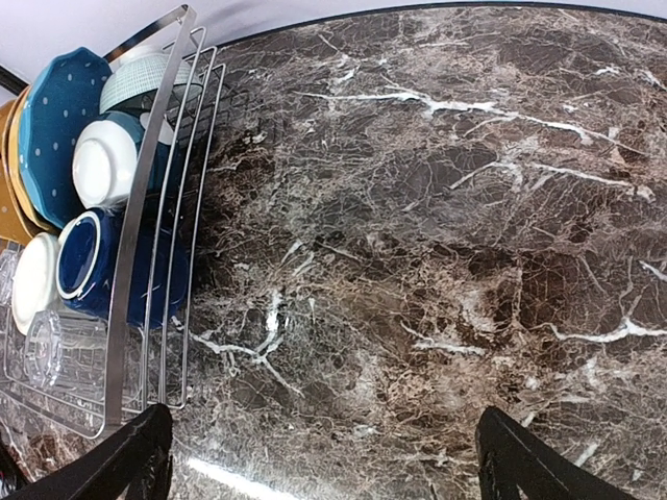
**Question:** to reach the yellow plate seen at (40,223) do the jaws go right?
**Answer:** No

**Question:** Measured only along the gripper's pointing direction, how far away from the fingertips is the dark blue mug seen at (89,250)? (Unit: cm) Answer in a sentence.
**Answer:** The remaining forward travel before the fingers are even with the dark blue mug seen at (89,250) is 13.9 cm.

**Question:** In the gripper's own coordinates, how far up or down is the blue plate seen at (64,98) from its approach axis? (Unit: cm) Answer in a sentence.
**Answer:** In the gripper frame, the vertical correction needed to align with the blue plate seen at (64,98) is 10.7 cm up.

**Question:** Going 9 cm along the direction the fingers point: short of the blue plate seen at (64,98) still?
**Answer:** Yes

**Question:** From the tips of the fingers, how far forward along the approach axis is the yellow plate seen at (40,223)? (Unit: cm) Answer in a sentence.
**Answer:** The forward offset of the yellow plate seen at (40,223) from the gripper's fingertips along the approach axis is 18.9 cm.

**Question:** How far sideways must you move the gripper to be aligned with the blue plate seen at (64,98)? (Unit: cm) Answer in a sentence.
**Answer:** The lateral offset of the blue plate seen at (64,98) from the gripper fingertips is 23.8 cm to the left.

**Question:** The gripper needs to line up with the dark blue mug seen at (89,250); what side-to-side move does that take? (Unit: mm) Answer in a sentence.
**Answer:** The lateral shift required before the jaws line up with the dark blue mug seen at (89,250) is 173 mm to the left.

